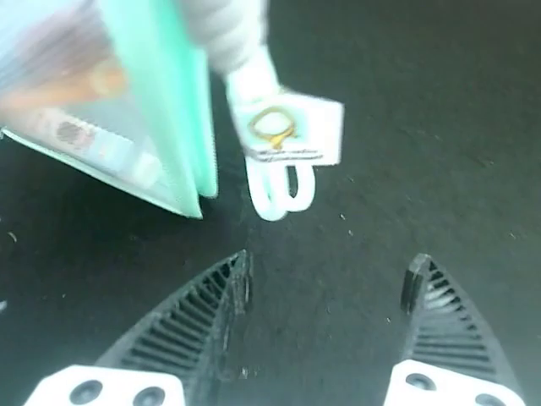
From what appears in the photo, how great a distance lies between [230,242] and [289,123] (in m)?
0.11

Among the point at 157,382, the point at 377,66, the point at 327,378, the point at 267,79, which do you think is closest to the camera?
the point at 157,382

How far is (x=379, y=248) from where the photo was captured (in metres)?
0.21

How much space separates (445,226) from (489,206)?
3.0 centimetres

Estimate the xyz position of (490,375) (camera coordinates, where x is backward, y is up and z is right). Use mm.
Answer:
(-75, -35, 44)

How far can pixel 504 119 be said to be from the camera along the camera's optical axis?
23.9 centimetres

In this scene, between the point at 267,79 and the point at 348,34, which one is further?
the point at 348,34

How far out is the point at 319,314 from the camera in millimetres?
205

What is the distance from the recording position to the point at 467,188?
0.23 meters

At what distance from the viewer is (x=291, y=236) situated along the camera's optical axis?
0.21 metres

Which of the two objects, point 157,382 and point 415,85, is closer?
point 157,382

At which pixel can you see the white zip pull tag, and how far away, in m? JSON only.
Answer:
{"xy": [286, 136], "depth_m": 0.115}

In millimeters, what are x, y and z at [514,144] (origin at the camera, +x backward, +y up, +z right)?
(-235, 32, 151)

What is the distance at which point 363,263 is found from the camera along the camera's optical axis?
0.21m

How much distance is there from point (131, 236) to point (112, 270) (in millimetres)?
20

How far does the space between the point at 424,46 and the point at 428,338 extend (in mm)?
221

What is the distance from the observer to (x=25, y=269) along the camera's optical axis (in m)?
0.20

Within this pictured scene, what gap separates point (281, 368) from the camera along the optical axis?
0.20 metres
